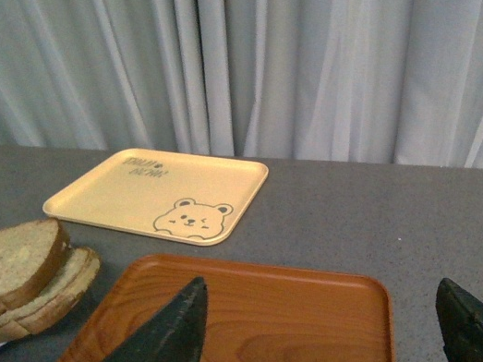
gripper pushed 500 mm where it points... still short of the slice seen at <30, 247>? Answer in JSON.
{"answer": false}

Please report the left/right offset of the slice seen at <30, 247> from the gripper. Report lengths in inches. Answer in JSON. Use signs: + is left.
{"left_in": 10.5}

